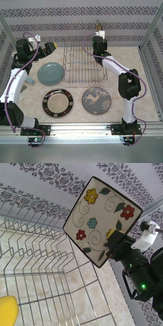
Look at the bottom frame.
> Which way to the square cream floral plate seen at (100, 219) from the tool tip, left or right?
right
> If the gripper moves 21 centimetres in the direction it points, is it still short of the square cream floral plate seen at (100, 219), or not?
Yep
